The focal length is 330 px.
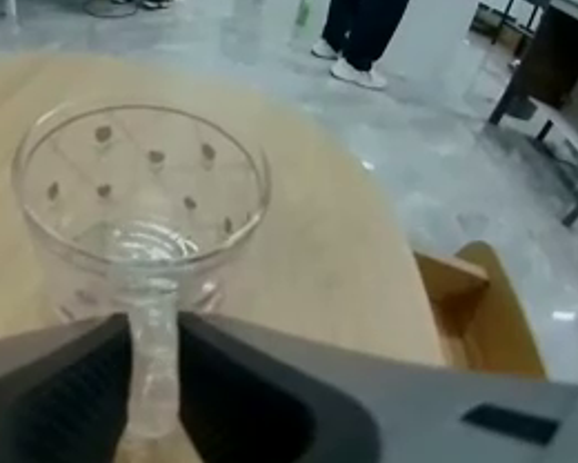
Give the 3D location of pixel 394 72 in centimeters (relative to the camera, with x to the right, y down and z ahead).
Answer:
(66.8, -88.7, 192.6)

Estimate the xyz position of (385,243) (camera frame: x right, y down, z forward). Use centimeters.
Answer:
(6.5, 0.9, 24.4)

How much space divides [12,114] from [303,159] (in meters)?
0.25

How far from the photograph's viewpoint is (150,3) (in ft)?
5.48

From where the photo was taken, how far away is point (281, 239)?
0.22 meters

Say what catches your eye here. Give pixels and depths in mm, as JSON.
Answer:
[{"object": "dotted bowl", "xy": [141, 183], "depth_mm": 138}]

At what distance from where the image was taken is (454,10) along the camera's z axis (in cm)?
171.1

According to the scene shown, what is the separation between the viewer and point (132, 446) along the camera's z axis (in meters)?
0.12

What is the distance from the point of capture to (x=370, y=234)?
246 millimetres

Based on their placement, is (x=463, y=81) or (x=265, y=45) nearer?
(x=265, y=45)

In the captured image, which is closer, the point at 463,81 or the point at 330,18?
the point at 330,18

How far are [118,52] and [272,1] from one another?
180.2 centimetres

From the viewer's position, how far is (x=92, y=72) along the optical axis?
271mm

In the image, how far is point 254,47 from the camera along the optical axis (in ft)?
5.24

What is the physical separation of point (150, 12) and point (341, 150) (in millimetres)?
2003

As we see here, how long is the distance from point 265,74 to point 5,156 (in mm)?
1396

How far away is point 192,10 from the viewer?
182.3cm

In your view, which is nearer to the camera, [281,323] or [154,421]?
[154,421]
